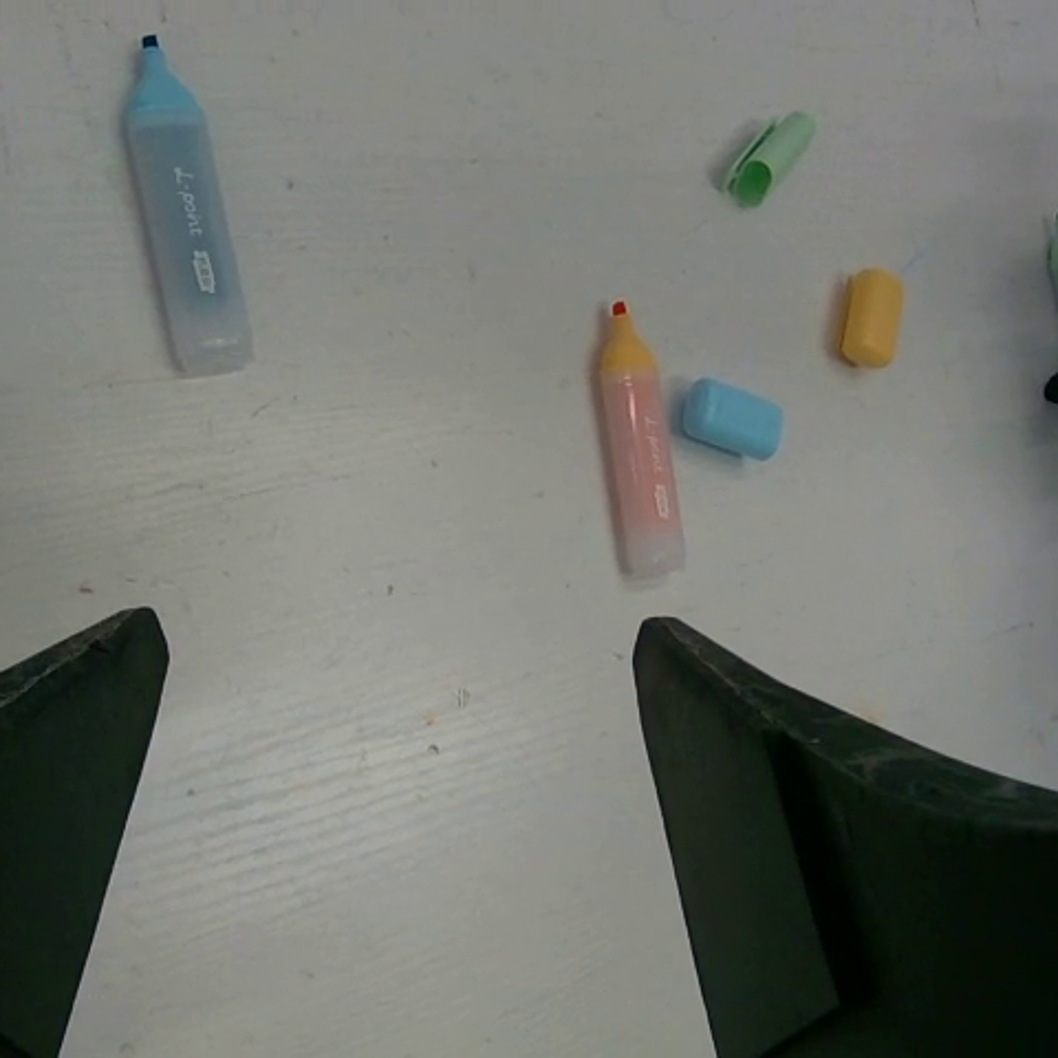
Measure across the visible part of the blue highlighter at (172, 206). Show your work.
Actual size ≈ 2.5 cm
Edges: (139, 214), (221, 196)
Size in the image = √((221 − 139)² + (214 − 196)²) = 84 px
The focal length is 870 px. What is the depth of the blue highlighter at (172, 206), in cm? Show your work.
Depth = focal length × actual size / size in the image = 870 × 2.5 / 84 = 25.9 cm
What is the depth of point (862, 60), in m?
0.405
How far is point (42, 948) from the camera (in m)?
0.107
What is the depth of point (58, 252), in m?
0.253
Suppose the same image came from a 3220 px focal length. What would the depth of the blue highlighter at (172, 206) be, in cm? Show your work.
Depth = focal length × actual size / size in the image = 3220 × 2.5 / 84 = 95.8 cm
